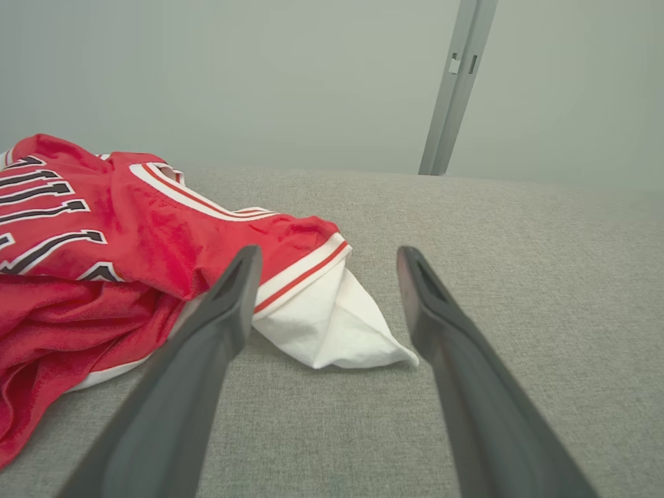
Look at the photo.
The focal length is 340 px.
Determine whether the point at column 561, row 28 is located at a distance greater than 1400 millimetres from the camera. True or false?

false

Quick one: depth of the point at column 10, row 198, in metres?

around 0.175 metres

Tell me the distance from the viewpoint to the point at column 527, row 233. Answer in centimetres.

around 33.9 centimetres

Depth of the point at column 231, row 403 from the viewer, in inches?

around 7.3 inches

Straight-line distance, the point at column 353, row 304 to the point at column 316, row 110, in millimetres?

around 516 millimetres

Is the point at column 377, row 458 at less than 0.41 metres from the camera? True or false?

true

